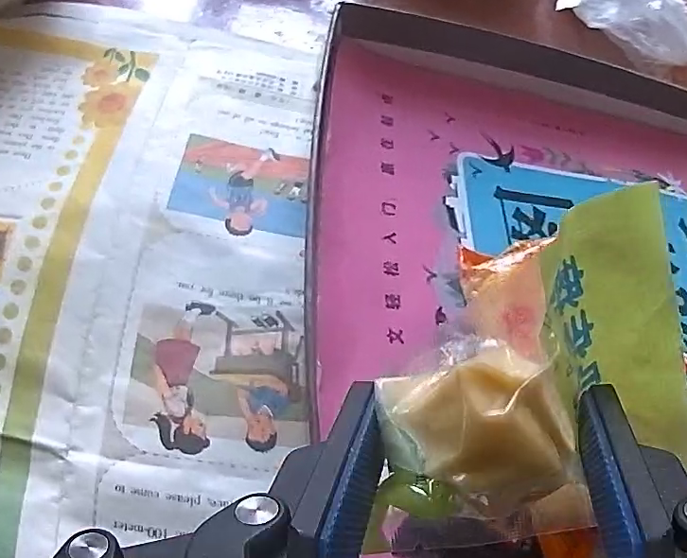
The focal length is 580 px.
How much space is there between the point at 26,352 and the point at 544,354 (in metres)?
0.154

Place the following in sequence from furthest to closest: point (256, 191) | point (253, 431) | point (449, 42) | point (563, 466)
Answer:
point (449, 42), point (256, 191), point (253, 431), point (563, 466)

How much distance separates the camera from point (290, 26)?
0.283 meters

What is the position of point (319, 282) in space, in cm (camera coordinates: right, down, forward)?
(-0.8, 0.1, 19.0)

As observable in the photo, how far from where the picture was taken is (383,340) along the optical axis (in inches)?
7.33

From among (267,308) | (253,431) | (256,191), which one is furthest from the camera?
(256,191)

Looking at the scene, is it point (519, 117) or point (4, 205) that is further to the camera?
point (519, 117)

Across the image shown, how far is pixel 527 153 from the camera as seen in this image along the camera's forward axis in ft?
0.813

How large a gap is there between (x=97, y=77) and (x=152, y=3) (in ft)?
0.215

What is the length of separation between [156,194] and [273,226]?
0.046 m

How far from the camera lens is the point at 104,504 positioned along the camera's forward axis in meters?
0.151

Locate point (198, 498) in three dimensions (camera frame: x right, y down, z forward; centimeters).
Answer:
(-4.5, 6.3, 15.8)

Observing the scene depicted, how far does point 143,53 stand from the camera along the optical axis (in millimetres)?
249

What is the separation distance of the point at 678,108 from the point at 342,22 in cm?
19.1

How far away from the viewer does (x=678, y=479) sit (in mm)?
79

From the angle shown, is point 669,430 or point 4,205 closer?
point 669,430

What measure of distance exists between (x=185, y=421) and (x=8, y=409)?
58 mm

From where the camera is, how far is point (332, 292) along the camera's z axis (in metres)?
0.190

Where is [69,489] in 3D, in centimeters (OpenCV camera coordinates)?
(-8.3, 6.0, 15.0)

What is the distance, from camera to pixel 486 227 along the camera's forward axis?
8.70 inches

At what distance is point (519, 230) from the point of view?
0.224 m

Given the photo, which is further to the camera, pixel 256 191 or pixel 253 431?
pixel 256 191

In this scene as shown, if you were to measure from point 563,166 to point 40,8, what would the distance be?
0.278m
